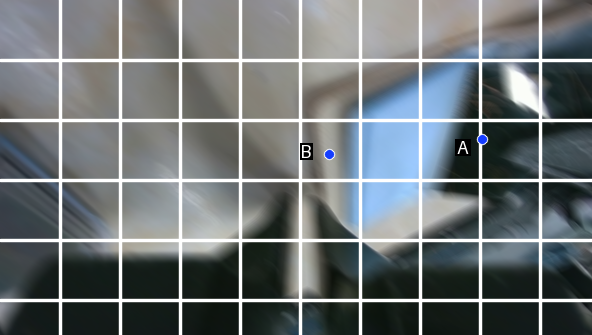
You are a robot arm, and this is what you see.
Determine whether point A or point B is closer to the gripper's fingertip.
Nearer: point B
